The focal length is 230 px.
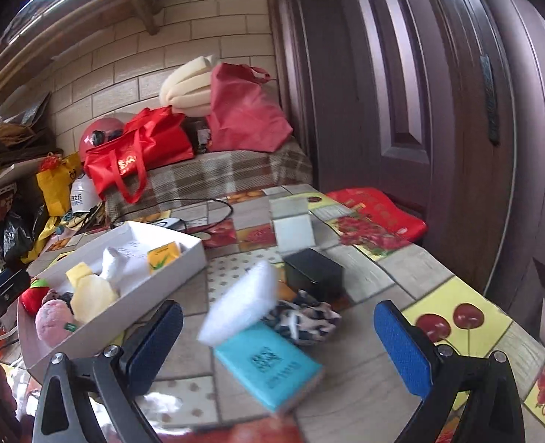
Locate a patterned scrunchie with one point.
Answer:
(303, 321)

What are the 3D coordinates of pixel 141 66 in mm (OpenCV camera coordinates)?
(-625, -752, 772)

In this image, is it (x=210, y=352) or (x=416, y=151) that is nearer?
(x=210, y=352)

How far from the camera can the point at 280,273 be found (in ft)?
0.963

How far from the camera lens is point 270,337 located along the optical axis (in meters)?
0.160

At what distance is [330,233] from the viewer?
36.8cm

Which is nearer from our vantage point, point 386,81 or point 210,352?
point 210,352

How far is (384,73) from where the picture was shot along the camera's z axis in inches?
20.94

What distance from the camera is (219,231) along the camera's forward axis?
17.25 inches

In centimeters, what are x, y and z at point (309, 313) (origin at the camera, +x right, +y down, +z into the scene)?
(3.0, 7.3, 17.2)

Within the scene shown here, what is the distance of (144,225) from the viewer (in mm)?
390

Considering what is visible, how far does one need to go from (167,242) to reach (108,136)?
67.2cm

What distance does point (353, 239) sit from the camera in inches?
13.23

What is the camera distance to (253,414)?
12.0 cm

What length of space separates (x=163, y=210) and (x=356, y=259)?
0.642 m

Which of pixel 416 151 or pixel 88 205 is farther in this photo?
pixel 88 205

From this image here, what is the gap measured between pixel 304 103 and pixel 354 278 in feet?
2.286

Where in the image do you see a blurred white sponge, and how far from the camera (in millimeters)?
(240, 307), 164 millimeters

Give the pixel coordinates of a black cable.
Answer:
(207,214)

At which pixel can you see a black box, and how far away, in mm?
(314, 273), 224 mm

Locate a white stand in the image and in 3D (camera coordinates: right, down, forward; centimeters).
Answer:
(292, 225), at (2.9, 0.6, 33.7)

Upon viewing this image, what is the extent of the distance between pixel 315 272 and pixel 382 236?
159 mm

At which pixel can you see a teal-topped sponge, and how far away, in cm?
[270, 362], 13.8 cm
